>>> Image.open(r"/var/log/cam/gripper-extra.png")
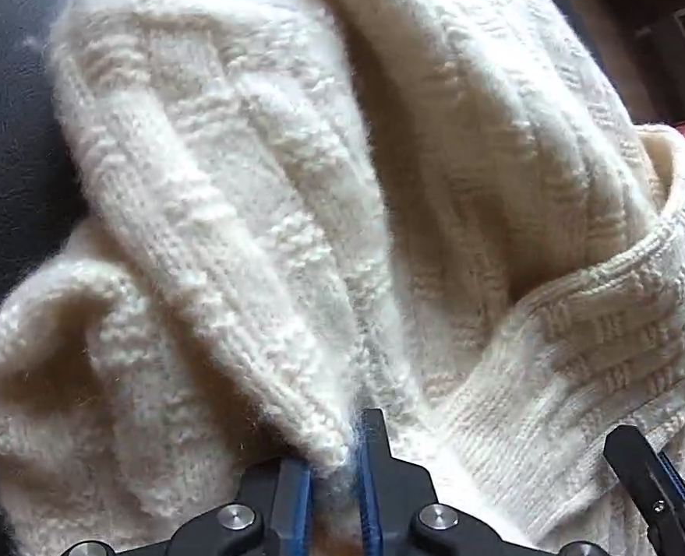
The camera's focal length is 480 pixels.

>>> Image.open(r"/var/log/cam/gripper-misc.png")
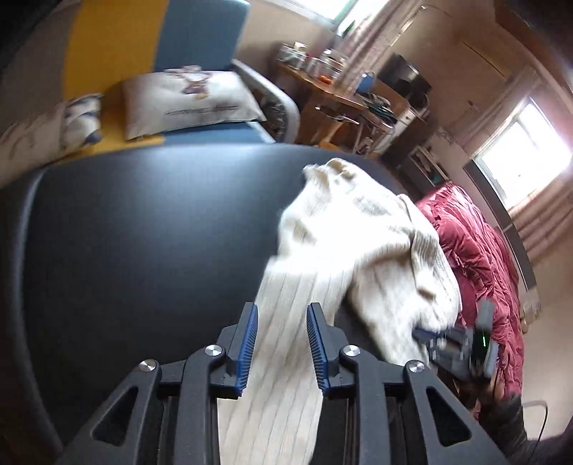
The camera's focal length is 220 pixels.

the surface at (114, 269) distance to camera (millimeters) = 184
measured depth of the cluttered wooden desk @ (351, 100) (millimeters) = 1014
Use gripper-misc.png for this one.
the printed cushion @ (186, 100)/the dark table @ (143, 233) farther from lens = printed cushion
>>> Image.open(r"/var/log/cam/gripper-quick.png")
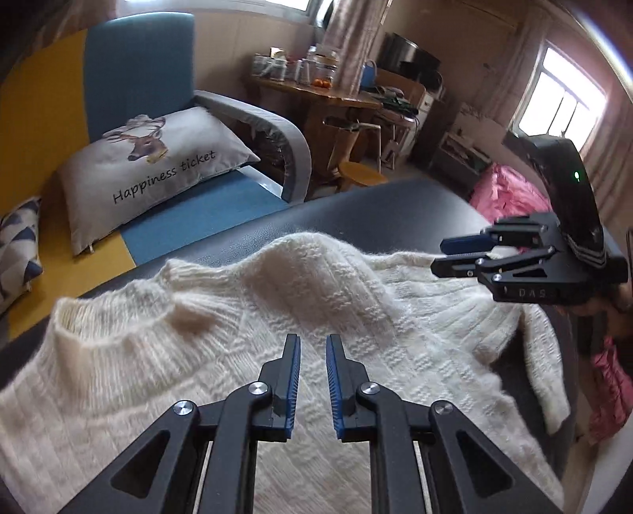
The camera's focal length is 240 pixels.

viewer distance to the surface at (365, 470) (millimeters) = 106
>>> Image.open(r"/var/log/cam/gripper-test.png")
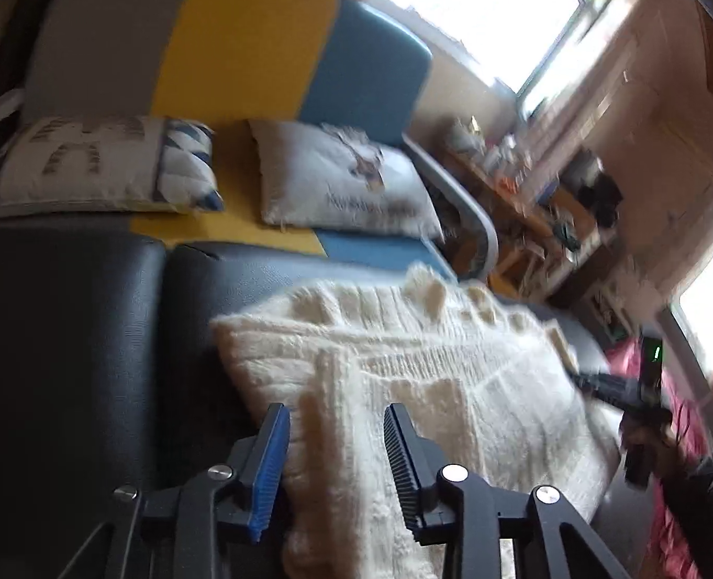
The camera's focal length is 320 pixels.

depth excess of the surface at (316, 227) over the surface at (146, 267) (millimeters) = 501
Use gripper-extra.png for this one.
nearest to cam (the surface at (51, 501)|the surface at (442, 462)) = surface at (51, 501)
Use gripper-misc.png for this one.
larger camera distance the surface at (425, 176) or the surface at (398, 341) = surface at (425, 176)
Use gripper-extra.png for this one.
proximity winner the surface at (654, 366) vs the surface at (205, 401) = surface at (205, 401)
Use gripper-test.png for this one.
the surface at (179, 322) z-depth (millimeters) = 185
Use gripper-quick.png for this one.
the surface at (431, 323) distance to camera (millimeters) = 186
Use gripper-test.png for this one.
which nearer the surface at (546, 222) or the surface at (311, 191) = surface at (311, 191)
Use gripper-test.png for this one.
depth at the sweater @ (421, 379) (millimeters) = 200
